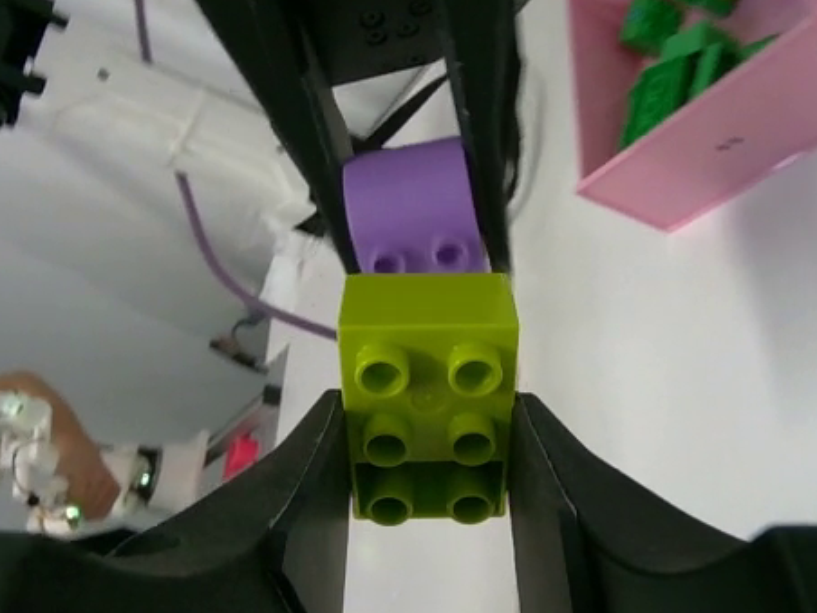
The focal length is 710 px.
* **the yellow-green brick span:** 0.048 m
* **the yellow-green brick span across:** 0.030 m
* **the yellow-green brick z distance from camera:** 0.127 m
